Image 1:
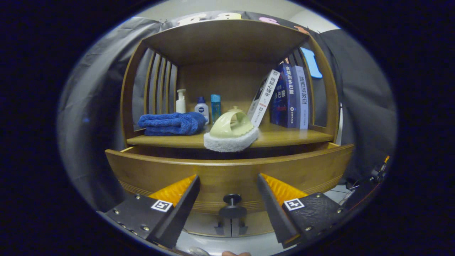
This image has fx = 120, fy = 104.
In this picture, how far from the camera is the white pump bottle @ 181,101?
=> 0.455 m
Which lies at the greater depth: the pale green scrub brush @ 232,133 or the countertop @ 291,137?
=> the countertop
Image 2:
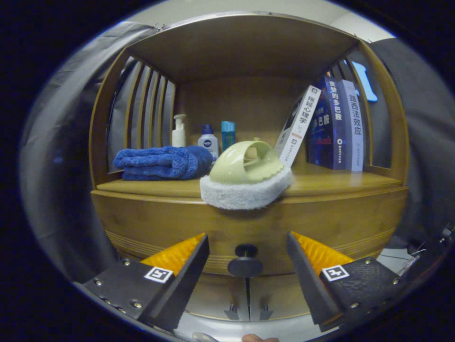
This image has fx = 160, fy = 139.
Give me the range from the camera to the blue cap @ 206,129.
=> 0.443 m
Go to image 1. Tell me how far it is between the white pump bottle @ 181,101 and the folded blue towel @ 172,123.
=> 0.251 m
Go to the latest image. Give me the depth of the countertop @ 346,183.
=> 0.168 m
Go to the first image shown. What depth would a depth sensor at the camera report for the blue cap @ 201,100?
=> 0.462 m
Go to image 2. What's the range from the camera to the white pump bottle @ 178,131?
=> 0.451 m
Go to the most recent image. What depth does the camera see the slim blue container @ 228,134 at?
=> 0.417 m
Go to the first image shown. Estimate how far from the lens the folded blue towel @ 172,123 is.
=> 0.255 m
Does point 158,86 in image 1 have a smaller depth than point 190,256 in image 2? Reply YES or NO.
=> NO
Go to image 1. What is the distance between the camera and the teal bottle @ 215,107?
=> 0.452 m
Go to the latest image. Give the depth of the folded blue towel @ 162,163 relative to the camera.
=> 0.237 m
